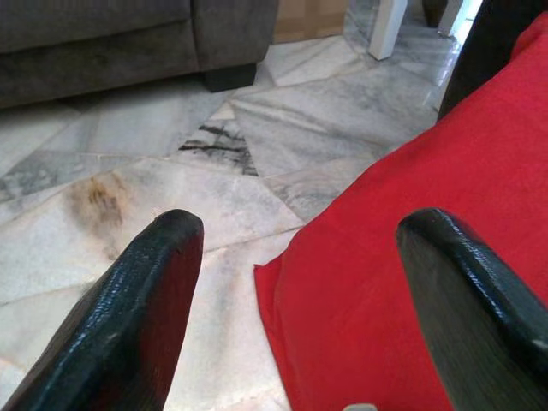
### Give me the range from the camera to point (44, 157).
About 79.0 cm

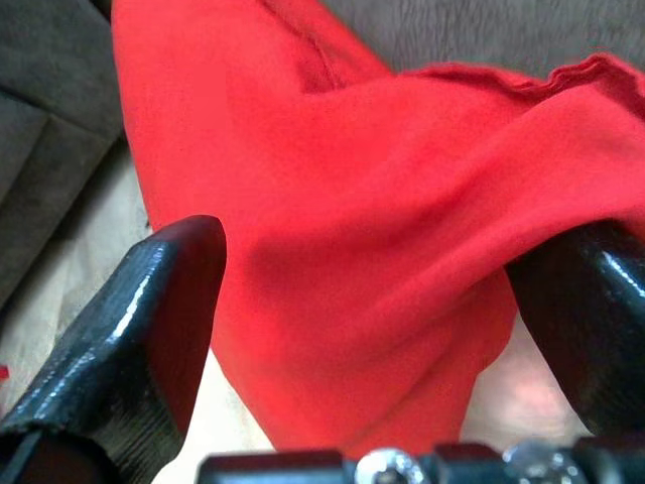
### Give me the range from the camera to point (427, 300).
About 8.7 cm

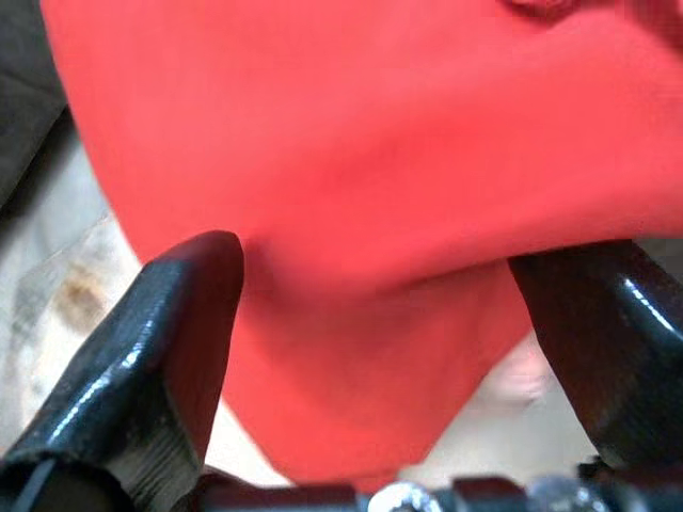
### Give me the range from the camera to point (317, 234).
About 9.2 cm

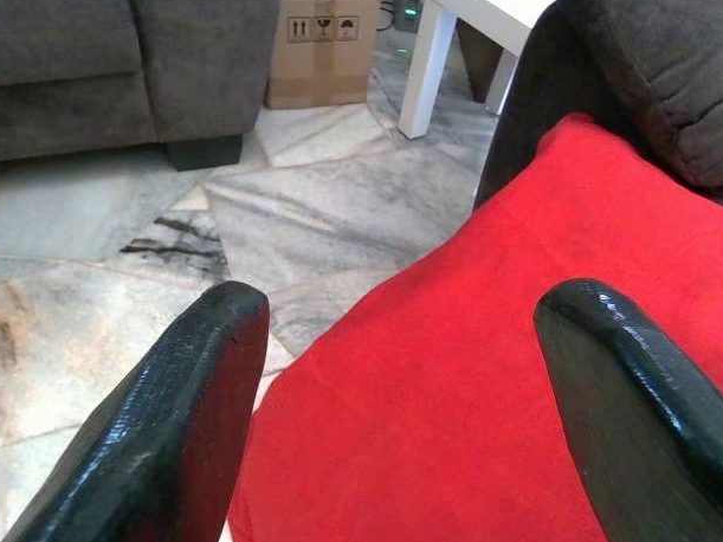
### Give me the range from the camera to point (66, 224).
About 78.8 cm

